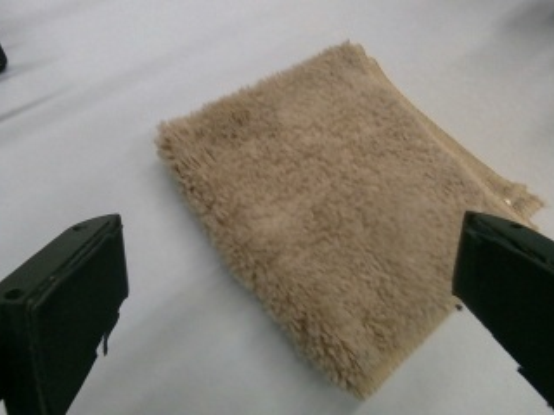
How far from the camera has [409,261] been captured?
0.486ft

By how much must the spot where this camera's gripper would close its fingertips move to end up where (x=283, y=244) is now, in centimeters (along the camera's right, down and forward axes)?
(0.0, 0.6, 2.8)

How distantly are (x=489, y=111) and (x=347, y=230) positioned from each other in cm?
13.8

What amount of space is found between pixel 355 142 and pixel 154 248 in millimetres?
99

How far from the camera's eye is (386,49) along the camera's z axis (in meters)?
0.235

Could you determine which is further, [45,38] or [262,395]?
[45,38]

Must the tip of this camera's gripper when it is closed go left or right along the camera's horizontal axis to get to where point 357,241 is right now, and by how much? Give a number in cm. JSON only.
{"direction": "right", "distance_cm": 2.9}

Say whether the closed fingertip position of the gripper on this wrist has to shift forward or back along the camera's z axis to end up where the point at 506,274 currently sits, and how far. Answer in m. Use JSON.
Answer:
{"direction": "back", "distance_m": 0.033}

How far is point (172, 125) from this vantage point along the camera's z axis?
0.511 ft

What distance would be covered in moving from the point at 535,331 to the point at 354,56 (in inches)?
6.31

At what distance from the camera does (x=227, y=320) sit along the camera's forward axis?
143 millimetres

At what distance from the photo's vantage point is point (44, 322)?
5.9cm

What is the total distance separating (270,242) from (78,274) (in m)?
0.080

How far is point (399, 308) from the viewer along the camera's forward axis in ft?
0.453

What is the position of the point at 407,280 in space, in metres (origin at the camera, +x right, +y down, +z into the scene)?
(0.049, 0.028, 0.144)

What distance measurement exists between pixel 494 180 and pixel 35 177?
206 millimetres

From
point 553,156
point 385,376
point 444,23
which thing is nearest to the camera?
point 385,376

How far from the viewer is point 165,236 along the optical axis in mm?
153

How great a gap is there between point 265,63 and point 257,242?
0.118 metres

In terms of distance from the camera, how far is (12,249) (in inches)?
5.44

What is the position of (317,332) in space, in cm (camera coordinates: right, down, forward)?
(1.4, 4.3, 12.9)

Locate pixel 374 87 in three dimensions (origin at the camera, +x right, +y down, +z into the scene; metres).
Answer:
(0.049, -0.060, 0.192)

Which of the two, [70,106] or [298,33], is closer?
[70,106]

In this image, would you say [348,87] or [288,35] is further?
[288,35]

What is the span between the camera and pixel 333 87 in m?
0.188

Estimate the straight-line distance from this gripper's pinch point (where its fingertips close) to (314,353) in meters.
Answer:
0.048

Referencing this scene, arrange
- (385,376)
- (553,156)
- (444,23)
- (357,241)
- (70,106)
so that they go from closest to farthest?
(385,376), (357,241), (70,106), (553,156), (444,23)
